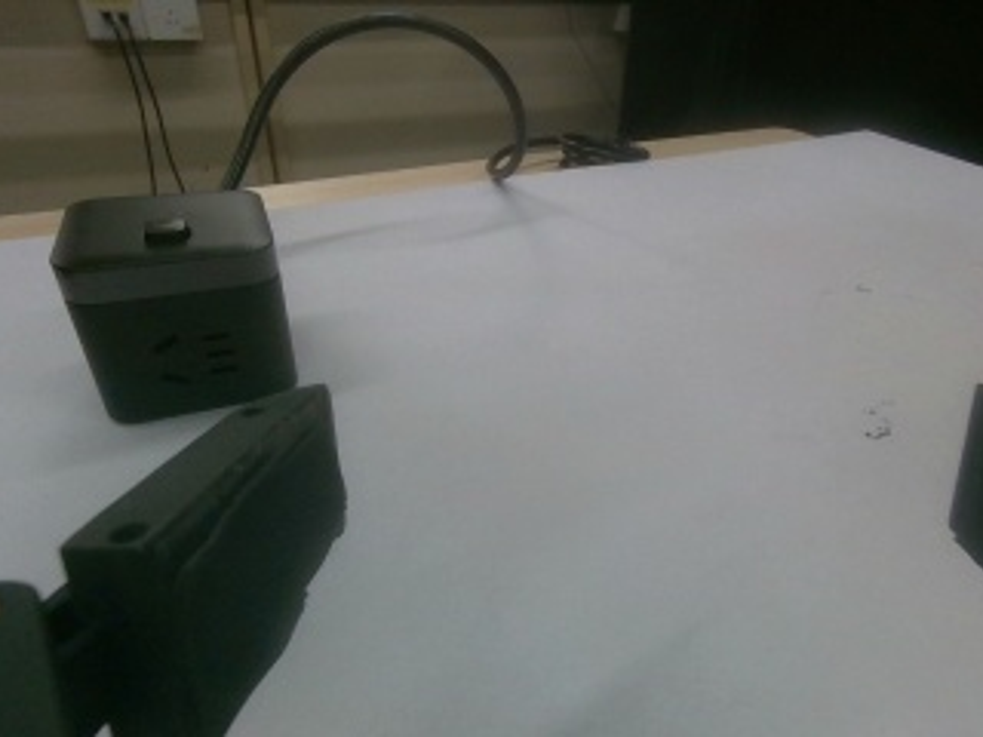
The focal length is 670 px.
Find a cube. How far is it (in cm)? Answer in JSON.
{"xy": [176, 302], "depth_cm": 20.5}
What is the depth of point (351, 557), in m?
0.183
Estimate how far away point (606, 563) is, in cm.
18.9
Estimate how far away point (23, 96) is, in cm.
110.4
